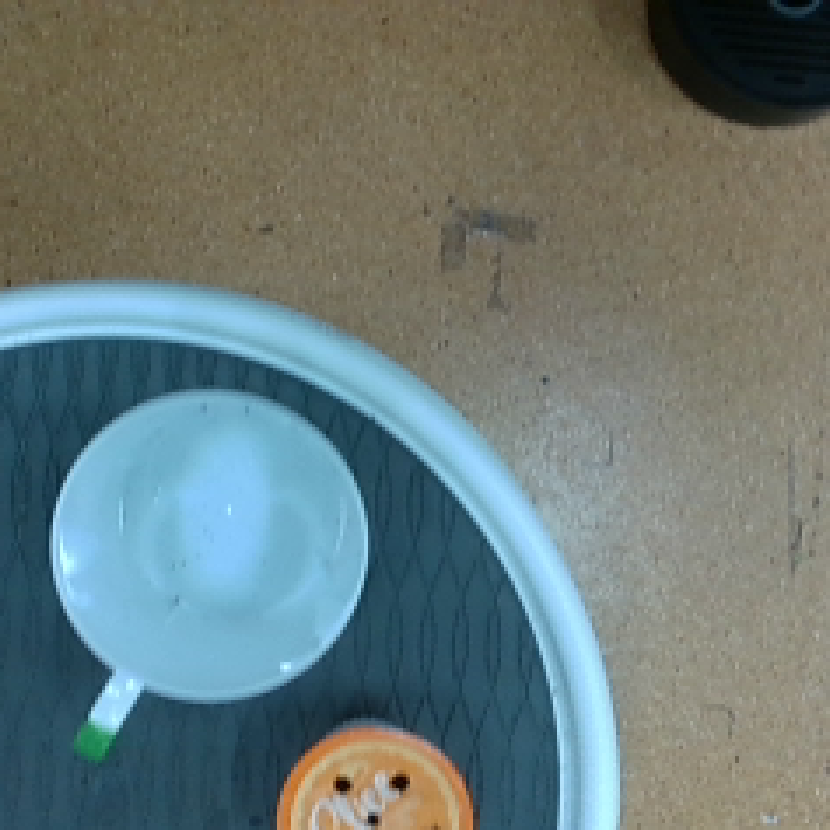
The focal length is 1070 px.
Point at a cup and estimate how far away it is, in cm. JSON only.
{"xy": [211, 520], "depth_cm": 31.5}
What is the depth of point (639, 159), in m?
0.51
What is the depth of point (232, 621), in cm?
30.2
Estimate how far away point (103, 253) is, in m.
0.50
